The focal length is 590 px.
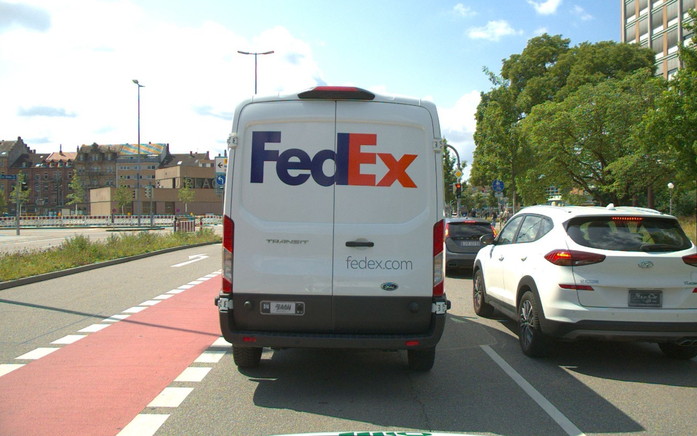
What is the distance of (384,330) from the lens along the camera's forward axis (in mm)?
4798

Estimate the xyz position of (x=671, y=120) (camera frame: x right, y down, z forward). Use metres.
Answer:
(9.83, -2.76, 18.16)

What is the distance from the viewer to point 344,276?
4.87 metres

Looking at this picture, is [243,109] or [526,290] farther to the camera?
[526,290]

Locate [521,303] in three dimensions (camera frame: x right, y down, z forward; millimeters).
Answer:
(1978, 1001, 6926)

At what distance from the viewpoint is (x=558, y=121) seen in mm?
30236

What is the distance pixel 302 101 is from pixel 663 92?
51.6 feet

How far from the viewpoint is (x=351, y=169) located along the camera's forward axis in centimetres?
494

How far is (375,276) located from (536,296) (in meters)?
2.47

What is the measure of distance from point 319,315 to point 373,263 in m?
0.62

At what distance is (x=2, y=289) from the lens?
10.9 metres

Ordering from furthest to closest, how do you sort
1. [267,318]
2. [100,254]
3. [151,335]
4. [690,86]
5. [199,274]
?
[690,86] → [100,254] → [199,274] → [151,335] → [267,318]

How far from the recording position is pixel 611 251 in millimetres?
5858

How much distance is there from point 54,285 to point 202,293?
10.5 ft

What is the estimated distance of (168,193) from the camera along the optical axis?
78.9m

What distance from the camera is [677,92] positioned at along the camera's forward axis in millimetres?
19612

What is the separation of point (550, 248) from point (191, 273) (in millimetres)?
10403

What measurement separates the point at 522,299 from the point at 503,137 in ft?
45.5

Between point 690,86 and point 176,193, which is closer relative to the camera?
point 690,86

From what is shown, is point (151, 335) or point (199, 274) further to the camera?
point (199, 274)

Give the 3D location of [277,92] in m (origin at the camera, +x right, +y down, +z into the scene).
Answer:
(-0.66, -1.00, 5.04)

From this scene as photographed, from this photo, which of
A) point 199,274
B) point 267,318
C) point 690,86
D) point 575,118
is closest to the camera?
point 267,318

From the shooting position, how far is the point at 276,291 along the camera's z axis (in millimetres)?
4903
